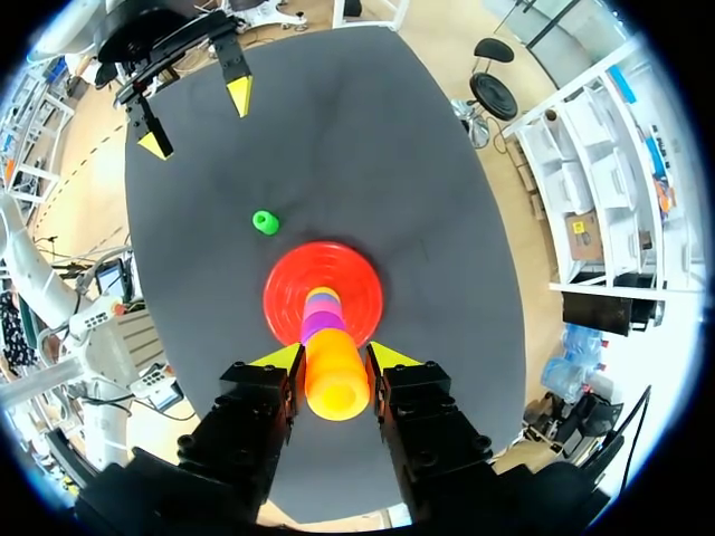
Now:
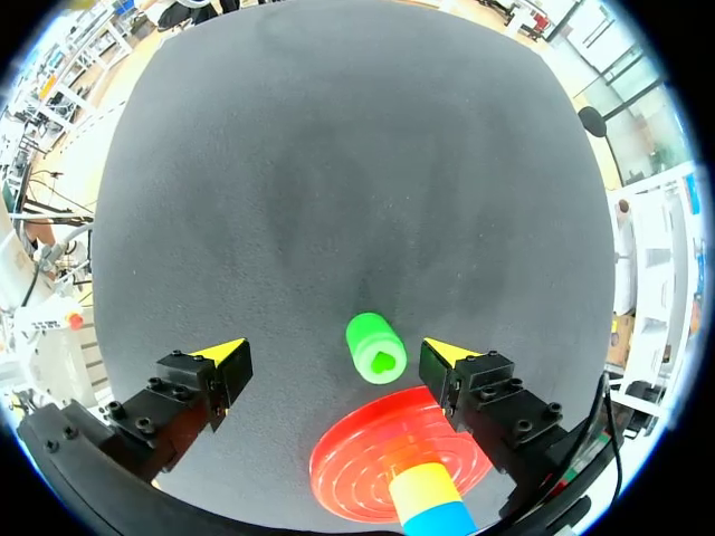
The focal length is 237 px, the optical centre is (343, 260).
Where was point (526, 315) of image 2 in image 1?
[356, 199]
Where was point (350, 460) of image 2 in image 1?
[276, 288]
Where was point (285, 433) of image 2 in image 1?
[249, 290]
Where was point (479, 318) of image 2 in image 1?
[322, 206]
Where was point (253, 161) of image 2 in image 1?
[211, 175]
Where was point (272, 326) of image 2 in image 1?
[233, 236]
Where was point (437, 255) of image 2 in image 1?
[291, 186]
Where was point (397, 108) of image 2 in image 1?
[265, 130]
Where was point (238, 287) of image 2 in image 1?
[217, 225]
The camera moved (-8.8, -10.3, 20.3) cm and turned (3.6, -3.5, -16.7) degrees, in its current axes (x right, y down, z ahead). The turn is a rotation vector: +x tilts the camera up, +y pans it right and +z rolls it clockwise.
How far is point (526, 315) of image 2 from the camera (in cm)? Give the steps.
Same point in image 1: (356, 199)
Lens distortion: too large to triangulate
Estimated depth ~ 14.8 cm
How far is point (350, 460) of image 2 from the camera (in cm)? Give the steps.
Same point in image 1: (276, 288)
Lens distortion: too large to triangulate
Estimated depth ~ 11.7 cm
